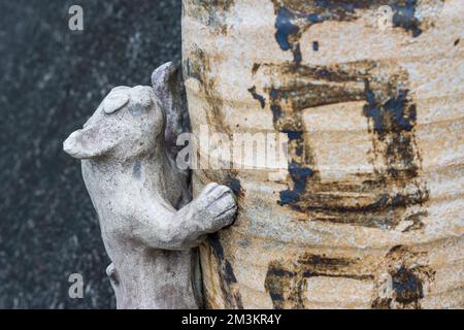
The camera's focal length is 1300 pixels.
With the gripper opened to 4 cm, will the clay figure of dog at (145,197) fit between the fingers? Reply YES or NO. NO
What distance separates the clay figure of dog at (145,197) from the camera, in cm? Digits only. 69.2
